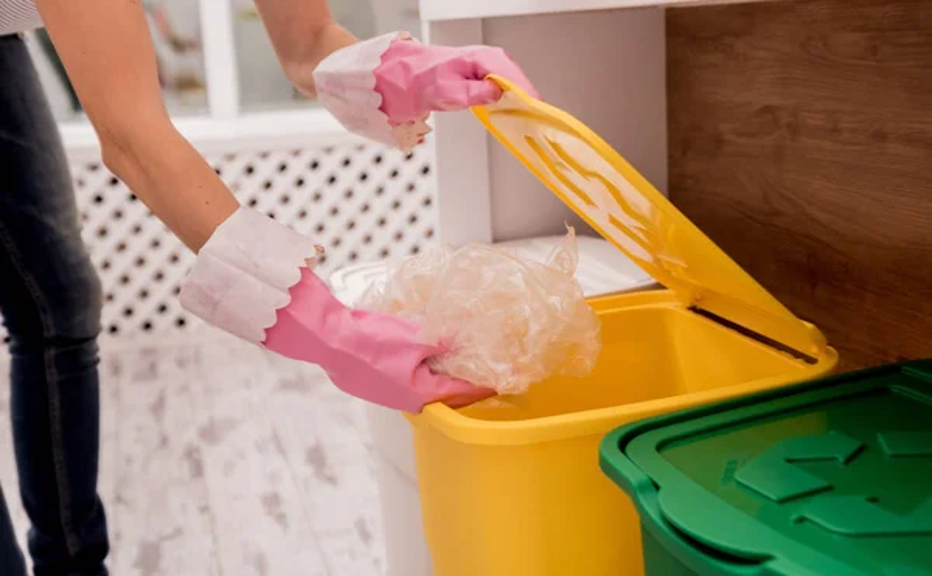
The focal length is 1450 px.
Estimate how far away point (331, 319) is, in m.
1.28
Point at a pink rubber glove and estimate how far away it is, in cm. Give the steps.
Location: (311, 317)
Endpoints: (202, 249), (463, 404)
Size in the image = √((463 - 202)² + (404 - 249)²) = 304 px
True size ≈ 26.7 cm
Distance = focal length · true size / size in the image = 1450 · 26.7 / 304 = 127.4 cm
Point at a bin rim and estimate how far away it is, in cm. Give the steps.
Location: (598, 416)
Endpoints: (415, 426), (834, 364)
Size in the image = √((834 - 415)² + (426 - 364)²) = 424 px
True size ≈ 36.6 cm
Distance = focal length · true size / size in the image = 1450 · 36.6 / 424 = 125.2 cm
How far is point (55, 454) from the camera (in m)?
1.88
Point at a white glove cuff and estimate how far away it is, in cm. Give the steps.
Location: (247, 274)
Endpoints: (202, 319), (289, 229)
Size in the image = √((289 - 202)² + (319 - 229)²) = 125 px
True size ≈ 11.0 cm
Distance = focal length · true size / size in the image = 1450 · 11.0 / 125 = 127.6 cm
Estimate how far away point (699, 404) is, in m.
1.29
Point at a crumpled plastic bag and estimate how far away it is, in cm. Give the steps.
Location: (497, 312)
Endpoints: (370, 288), (600, 340)
Size in the image = √((600 - 370)² + (340 - 288)²) = 236 px
True size ≈ 23.0 cm
Distance = focal length · true size / size in the image = 1450 · 23.0 / 236 = 141.3 cm
